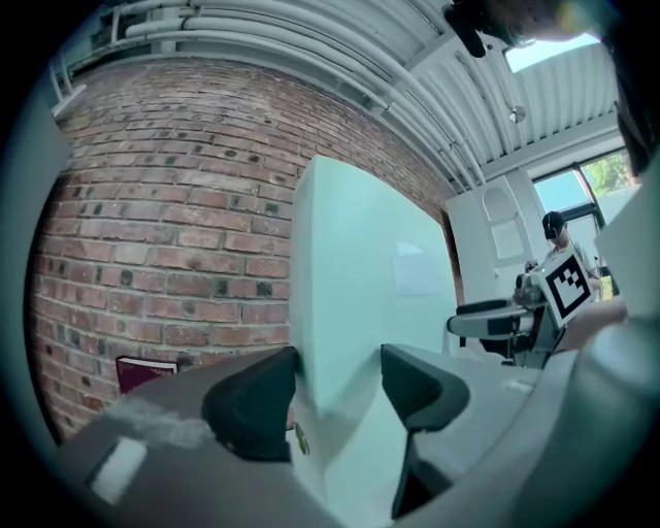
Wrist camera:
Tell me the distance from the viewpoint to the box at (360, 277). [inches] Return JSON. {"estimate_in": 3.9}
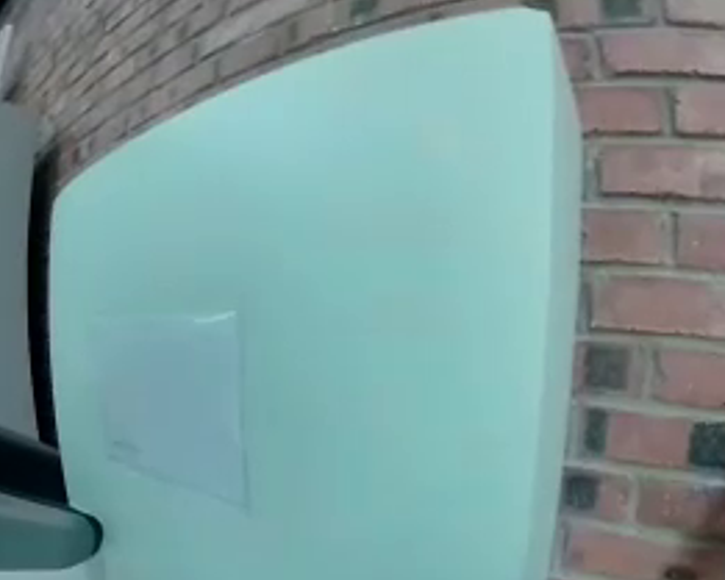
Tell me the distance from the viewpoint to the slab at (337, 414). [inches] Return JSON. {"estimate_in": 3.6}
